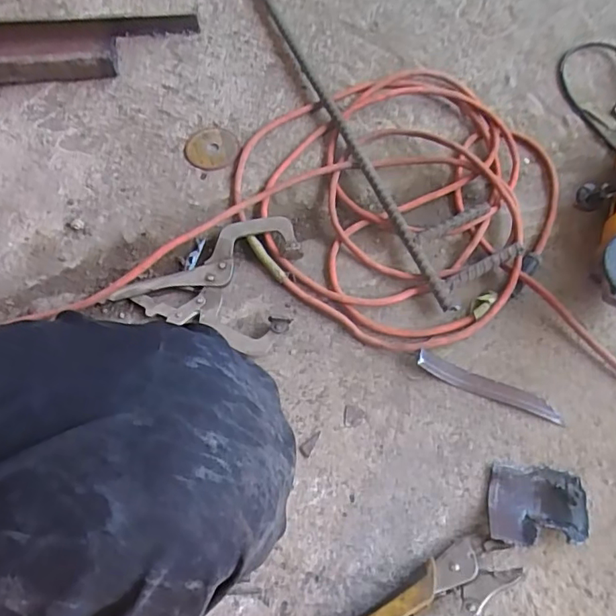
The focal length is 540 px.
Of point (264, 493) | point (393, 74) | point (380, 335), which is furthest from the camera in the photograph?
point (393, 74)

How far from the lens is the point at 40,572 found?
19.9 centimetres

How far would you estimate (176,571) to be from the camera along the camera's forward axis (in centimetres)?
20.0

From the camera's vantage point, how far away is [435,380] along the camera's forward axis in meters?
0.63

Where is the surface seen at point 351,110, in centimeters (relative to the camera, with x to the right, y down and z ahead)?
(6.2, -28.3, 77.3)

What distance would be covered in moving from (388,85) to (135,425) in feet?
2.35

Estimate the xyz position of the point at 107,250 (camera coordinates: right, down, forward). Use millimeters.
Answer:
(-259, -74, 695)

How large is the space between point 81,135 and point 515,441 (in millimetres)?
677

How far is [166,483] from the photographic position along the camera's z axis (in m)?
0.20

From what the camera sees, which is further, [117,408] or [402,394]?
[402,394]

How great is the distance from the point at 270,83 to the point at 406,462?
556 millimetres

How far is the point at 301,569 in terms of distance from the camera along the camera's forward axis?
1.776 ft

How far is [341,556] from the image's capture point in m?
0.55

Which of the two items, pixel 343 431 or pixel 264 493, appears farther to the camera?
pixel 343 431

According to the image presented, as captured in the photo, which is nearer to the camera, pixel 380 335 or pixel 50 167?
pixel 380 335

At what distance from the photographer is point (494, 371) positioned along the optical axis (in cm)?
63.5

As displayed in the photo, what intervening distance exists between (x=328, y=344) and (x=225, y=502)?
1.499 ft

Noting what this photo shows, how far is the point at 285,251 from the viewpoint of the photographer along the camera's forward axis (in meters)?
0.69

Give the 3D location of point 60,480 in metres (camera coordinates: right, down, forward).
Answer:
(-0.092, 0.064, 0.200)

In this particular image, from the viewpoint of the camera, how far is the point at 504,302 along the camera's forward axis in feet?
2.19

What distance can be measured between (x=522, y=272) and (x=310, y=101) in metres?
0.38

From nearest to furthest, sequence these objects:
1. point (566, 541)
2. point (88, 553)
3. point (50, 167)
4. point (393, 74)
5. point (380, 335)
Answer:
point (88, 553), point (566, 541), point (380, 335), point (50, 167), point (393, 74)

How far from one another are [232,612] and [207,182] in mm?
513
